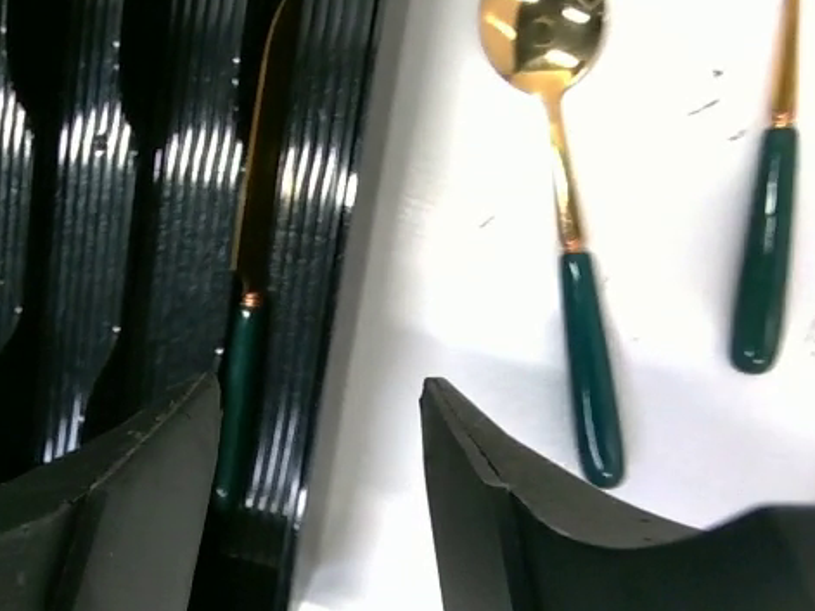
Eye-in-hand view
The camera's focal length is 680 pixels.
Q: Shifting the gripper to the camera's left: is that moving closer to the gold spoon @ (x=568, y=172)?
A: no
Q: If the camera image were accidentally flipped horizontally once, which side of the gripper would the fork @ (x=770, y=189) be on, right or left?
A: left
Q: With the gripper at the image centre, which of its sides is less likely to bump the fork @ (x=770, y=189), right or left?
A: left
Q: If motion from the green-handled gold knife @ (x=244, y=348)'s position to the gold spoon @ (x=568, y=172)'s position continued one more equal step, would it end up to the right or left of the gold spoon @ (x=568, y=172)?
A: right
